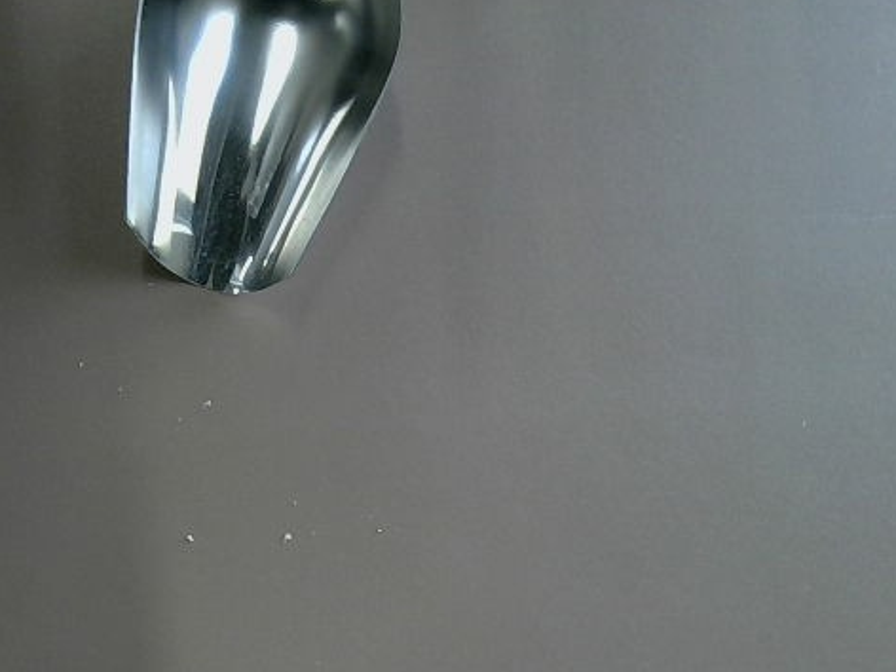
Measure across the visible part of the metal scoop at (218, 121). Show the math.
Actual span ≈ 8.8 cm
Edge pixels: (129, 118), (363, 128)
Span in the image = √((363 - 129)² + (128 - 118)²) = 234 px
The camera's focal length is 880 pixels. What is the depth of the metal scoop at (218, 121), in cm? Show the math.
Distance from the camera = focal length × actual span / span in the image = 880 × 8.8 / 234 = 33.1 cm
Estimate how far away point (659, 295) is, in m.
0.366
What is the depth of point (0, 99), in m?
0.357
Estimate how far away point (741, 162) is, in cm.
36.8
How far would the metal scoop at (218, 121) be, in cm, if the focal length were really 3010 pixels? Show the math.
Distance from the camera = focal length × actual span / span in the image = 3010 × 8.8 / 234 = 113.2 cm
